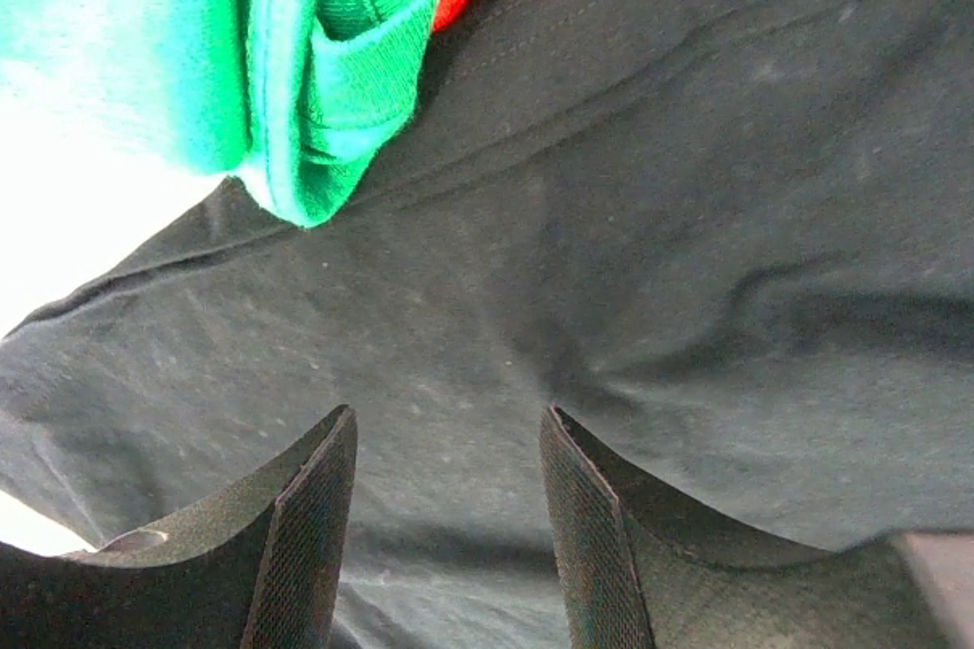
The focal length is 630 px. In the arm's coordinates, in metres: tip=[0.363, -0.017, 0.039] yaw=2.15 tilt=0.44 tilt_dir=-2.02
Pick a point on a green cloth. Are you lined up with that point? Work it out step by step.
Green cloth: pixel (260, 70)
Where the gripper would land: (460, 390)
Gap right in the picture ≈ -0.029 m
Gap up in the picture ≈ 0.079 m
Picture right, in the arm's axes = (cos(yaw), sin(yaw)) = (cos(2.15), sin(2.15)) = (-0.547, 0.837)
Picture up, in the arm's axes = (-sin(yaw), cos(yaw)) = (-0.837, -0.547)
Move = gap right · picture right + gap up · picture up = -0.029 · (-0.547, 0.837) + 0.079 · (-0.837, -0.547) = (-0.050, -0.067) m
Target = tip + move = (0.363, -0.017) + (-0.050, -0.067) = (0.313, -0.084) m
Distance to move = √((-0.050)² + (-0.067)²) = 0.084 m
Lined up (within 0.02 m)? 0.084 ≥ 0.02, so no
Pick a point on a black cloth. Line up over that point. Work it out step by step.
Black cloth: pixel (668, 208)
Where the gripper would land: (460, 390)
Gap right in the picture ≈ 0.043 m
Gap up in the picture ≈ 0.052 m
Picture right, in the arm's axes = (cos(yaw), sin(yaw)) = (cos(2.15), sin(2.15)) = (-0.547, 0.837)
Picture up, in the arm's axes = (-sin(yaw), cos(yaw)) = (-0.837, -0.547)
Move = gap right · picture right + gap up · picture up = 0.043 · (-0.547, 0.837) + 0.052 · (-0.837, -0.547) = (-0.067, 0.008) m
Target = tip + move = (0.363, -0.017) + (-0.067, 0.008) = (0.296, -0.009) m
Distance to move = √((-0.067)² + 0.008²) = 0.067 m
Lined up to begin with (within 0.02 m)? 0.067 ≥ 0.02, so no
